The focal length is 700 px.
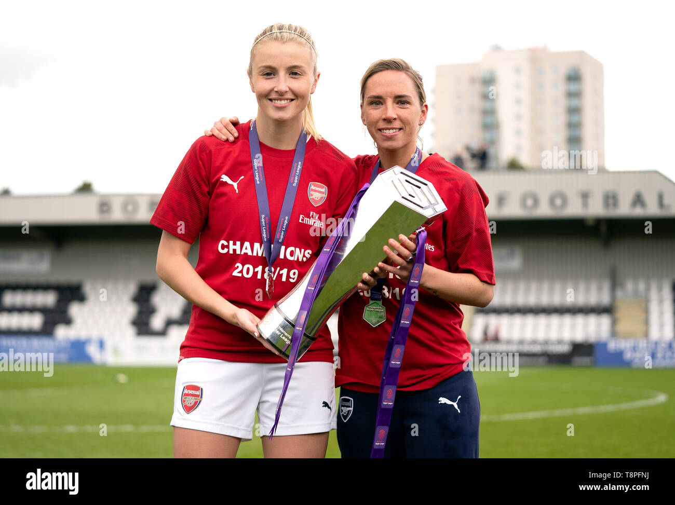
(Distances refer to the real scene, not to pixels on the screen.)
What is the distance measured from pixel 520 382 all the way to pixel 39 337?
14.9m

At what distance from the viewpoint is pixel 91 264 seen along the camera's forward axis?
25.4 metres

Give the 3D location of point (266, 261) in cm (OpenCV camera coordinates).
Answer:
(-25, 3, 245)

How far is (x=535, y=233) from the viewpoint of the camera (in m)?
23.2

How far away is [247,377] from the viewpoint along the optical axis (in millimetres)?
2439

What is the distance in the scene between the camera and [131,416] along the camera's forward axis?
941cm

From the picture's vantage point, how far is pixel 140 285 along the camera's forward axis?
81.9 ft

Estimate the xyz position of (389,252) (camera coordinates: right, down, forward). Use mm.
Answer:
(169, 0, 2260)

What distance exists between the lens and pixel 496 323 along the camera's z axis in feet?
73.0

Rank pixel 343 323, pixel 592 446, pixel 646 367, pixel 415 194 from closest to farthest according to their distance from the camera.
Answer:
pixel 415 194, pixel 343 323, pixel 592 446, pixel 646 367

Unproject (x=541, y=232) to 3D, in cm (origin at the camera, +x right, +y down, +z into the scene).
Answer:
(675, -67, 2312)

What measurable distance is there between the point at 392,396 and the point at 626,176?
20454 mm

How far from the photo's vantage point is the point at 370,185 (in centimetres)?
246

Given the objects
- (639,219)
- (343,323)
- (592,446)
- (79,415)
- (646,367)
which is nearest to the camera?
(343,323)

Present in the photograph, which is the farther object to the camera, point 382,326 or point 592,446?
point 592,446

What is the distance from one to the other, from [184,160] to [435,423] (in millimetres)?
1287

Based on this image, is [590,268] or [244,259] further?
[590,268]

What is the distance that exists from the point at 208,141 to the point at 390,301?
2.87 feet

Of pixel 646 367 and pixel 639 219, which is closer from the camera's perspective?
pixel 646 367

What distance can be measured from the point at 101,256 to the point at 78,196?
9.61 feet

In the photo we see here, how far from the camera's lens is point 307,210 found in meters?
2.49

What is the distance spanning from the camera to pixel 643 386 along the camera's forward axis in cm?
1341

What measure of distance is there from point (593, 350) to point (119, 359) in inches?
518
